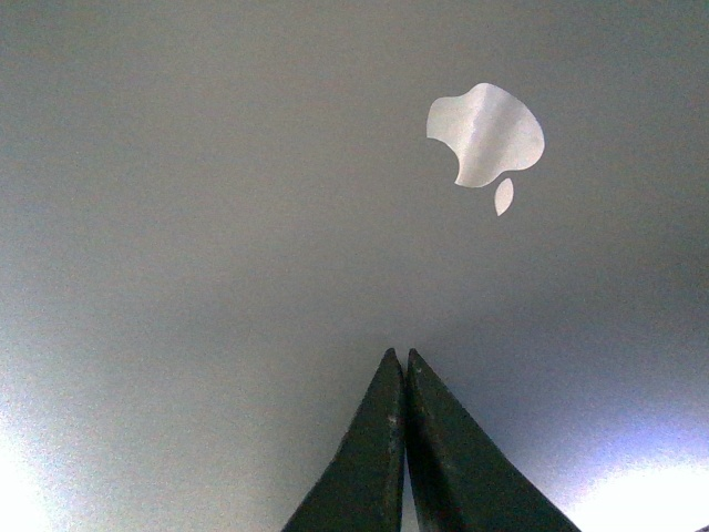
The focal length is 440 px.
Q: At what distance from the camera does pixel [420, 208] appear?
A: 10.7 centimetres.
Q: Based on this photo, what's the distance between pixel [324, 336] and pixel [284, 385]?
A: 1.4 centimetres.
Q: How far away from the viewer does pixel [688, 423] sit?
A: 10.1 centimetres.
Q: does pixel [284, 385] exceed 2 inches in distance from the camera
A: Yes.
